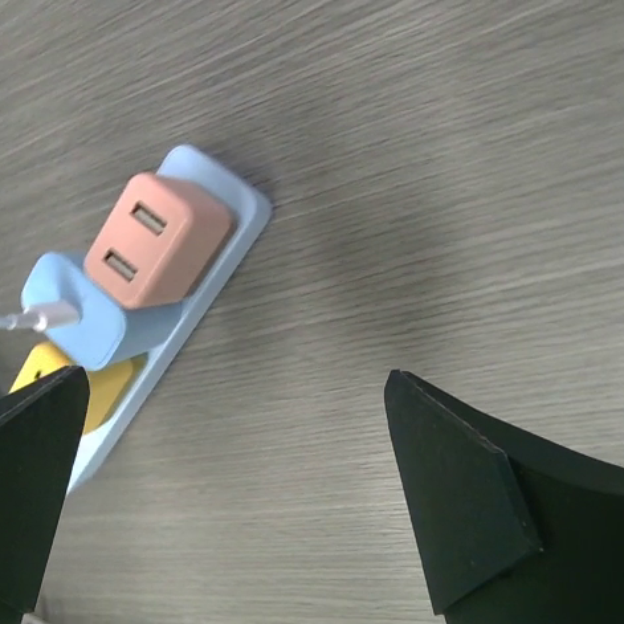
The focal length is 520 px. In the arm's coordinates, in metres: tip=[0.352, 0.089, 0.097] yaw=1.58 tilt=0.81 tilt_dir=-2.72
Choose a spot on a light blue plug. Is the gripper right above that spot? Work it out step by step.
Light blue plug: at (110, 334)
Going straight down, the gripper lands at: (310, 334)
Gap right in the image ≈ -0.048 m
Gap up in the image ≈ 0.008 m
Image right, in the arm's axes = (cos(yaw), sin(yaw)) = (cos(1.58), sin(1.58)) = (-0.009, 1.000)
Image up, in the arm's axes = (-sin(yaw), cos(yaw)) = (-1.000, -0.009)
Move = gap right × image right + gap up × image up = -0.048 × (-0.009, 1.000) + 0.008 × (-1.000, -0.009) = (-0.008, -0.048) m
Target = tip + move = (0.352, 0.089) + (-0.008, -0.048) = (0.344, 0.041) m
Length of the move = √((-0.008)² + (-0.048)²) = 0.049 m
Lined up (within 0.02 m)? 0.049 ≥ 0.02, so no
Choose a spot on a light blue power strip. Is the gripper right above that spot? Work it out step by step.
Light blue power strip: at (186, 162)
Going straight down, the gripper lands at: (310, 334)
Gap right in the image ≈ -0.042 m
Gap up in the image ≈ 0.069 m
Image right, in the arm's axes = (cos(yaw), sin(yaw)) = (cos(1.58), sin(1.58)) = (-0.009, 1.000)
Image up, in the arm's axes = (-sin(yaw), cos(yaw)) = (-1.000, -0.009)
Move = gap right × image right + gap up × image up = -0.042 × (-0.009, 1.000) + 0.069 × (-1.000, -0.009) = (-0.069, -0.043) m
Target = tip + move = (0.352, 0.089) + (-0.069, -0.043) = (0.283, 0.046) m
Length of the move = √((-0.069)² + (-0.043)²) = 0.081 m
Lined up (within 0.02 m)? 0.081 ≥ 0.02, so no
